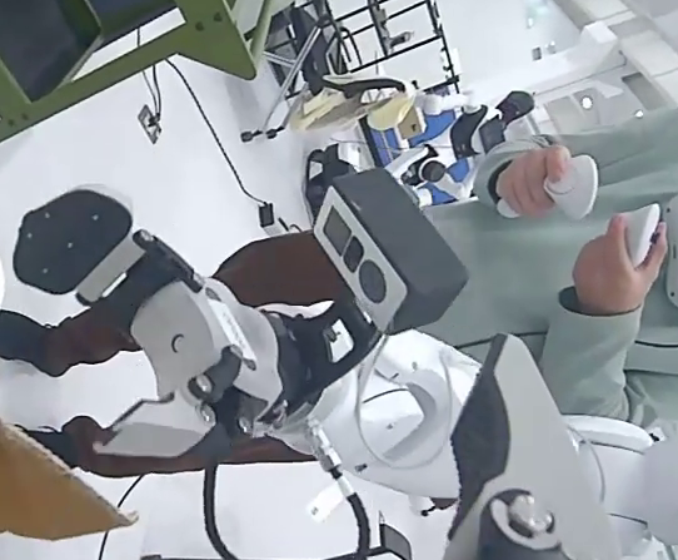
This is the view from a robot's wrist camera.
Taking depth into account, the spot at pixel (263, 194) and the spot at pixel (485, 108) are 1.602 m apart.
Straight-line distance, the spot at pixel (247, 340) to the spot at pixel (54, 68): 0.875 m.
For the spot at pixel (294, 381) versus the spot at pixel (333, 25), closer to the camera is the spot at pixel (294, 381).
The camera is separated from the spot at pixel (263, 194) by 3.106 m.
